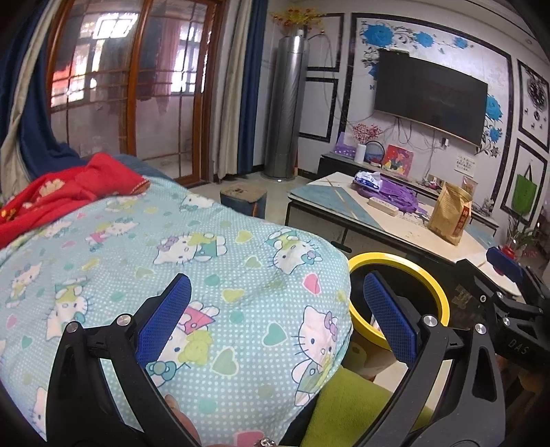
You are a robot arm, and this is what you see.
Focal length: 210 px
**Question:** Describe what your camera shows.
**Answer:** Black gripper parts with blue pads frame a bedroom with a bed in a cartoon cat print cover, a cluttered table with a yellow-rimmed bin by it, a TV on a decorated wall, and glass doors with blue curtains.

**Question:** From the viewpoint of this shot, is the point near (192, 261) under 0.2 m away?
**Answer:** nope

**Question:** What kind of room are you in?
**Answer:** You are in a bedroom.

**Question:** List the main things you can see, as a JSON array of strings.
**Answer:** ["bed with a cartoon cat print cover", "red cloth", "wall-mounted TV", "yellow-rimmed round bin", "long table", "brown paper bag", "purple cloth", "tall silver cylinder", "blue curtains", "wood-framed glass doors", "green cloth"]

